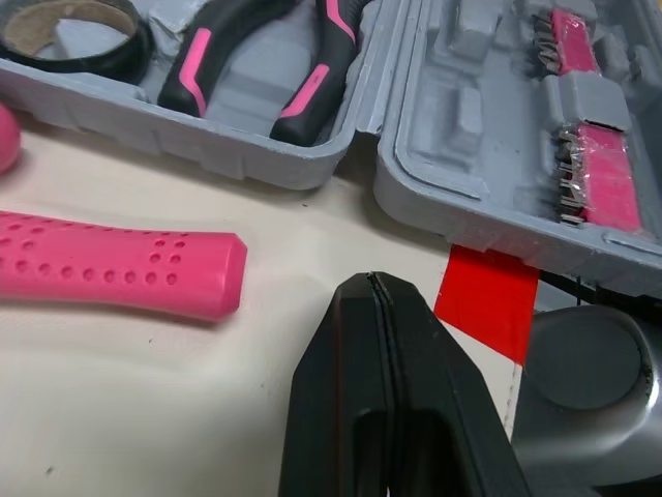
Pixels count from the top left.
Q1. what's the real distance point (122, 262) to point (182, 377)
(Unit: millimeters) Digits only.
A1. 30

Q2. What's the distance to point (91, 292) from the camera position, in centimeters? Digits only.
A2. 9.2

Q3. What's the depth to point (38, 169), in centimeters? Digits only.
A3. 11.8

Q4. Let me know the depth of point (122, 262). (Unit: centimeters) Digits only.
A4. 9.2

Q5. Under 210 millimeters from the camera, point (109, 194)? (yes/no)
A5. yes

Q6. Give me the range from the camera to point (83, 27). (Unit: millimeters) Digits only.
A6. 130

